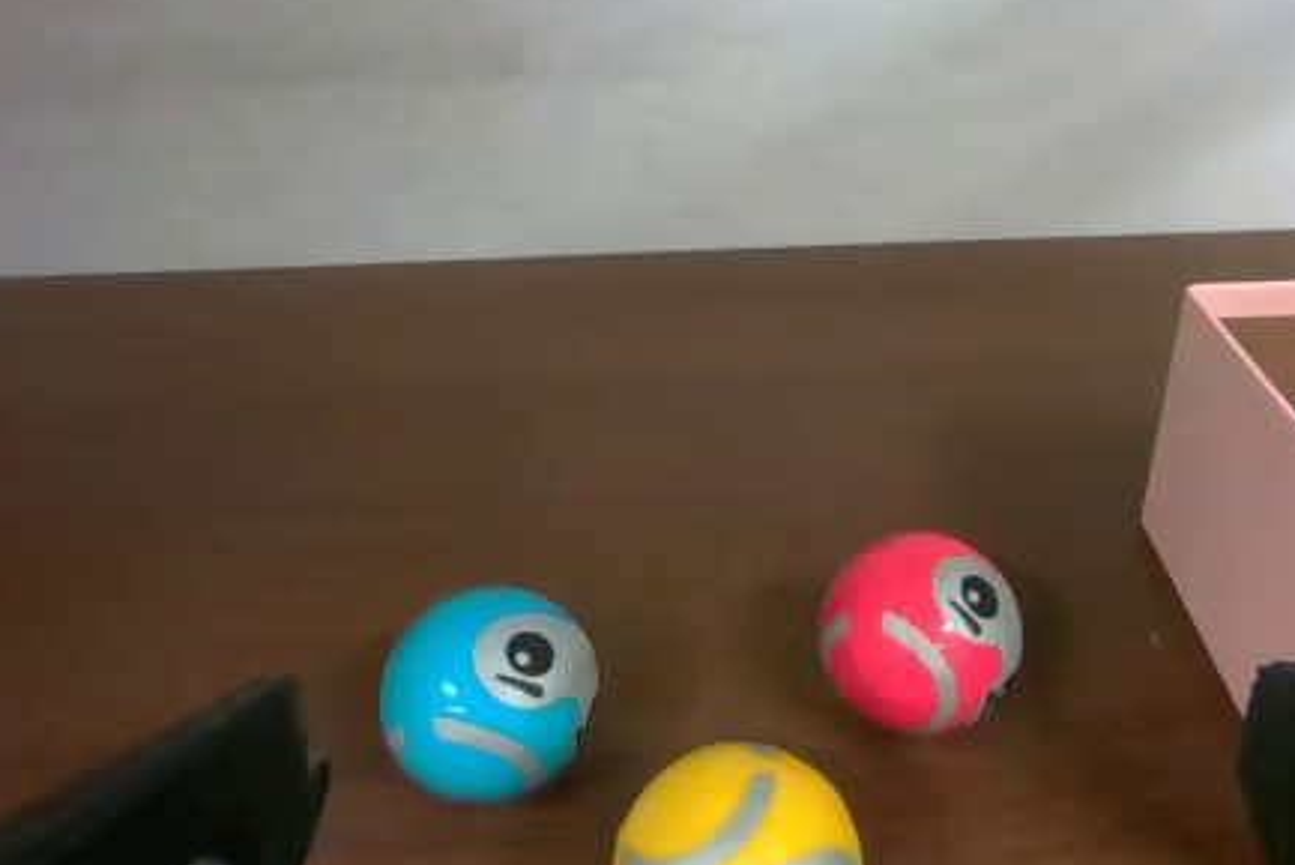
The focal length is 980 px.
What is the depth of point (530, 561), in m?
0.375
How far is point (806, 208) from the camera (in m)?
0.612
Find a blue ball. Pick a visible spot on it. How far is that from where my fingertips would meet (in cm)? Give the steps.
Where the fingertips would meet: pixel (780, 720), depth ≈ 9.5 cm
Blue ball: pixel (491, 683), depth ≈ 25.1 cm
Forward = object depth - fingertip depth = 25.1 - 9.5 = 15.6 cm
Right of the fingertips ≈ -7.6 cm
Down from the fingertips ≈ 4.6 cm
Distance = √(forward² + right² + down²) = √(15.6² + (-7.6)² + 4.6²) = 18.0 cm
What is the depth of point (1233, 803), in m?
0.276
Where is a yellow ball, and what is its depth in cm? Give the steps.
Position in the image: (737, 842)
Edge pixels: (620, 829), (853, 829)
Size in the image = 853 - 620 = 233 px
Actual size ≈ 5.3 cm
Depth = focal length × actual size / size in the image = 980 × 5.3 / 233 = 22.3 cm
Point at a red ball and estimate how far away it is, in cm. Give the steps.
Position in the image: (922, 633)
Edge pixels: (820, 633), (1021, 633)
Size in the image = 1021 - 820 = 201 px
Actual size ≈ 5.7 cm
Depth = focal length × actual size / size in the image = 980 × 5.7 / 201 = 27.8 cm
